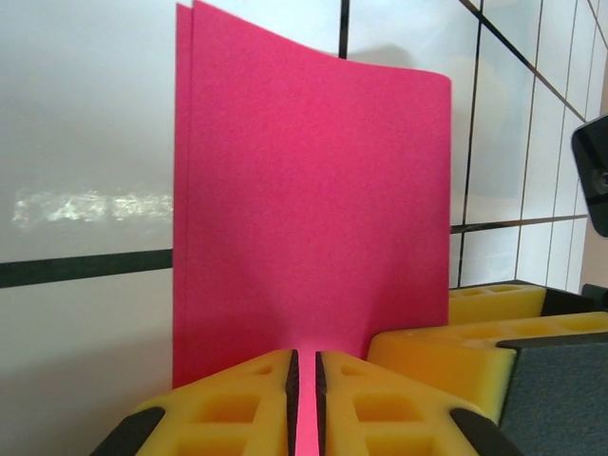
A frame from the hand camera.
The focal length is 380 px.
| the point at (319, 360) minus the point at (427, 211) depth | -3.7 cm |
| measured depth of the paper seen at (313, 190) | 10.1 cm |
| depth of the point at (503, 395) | 8.0 cm |
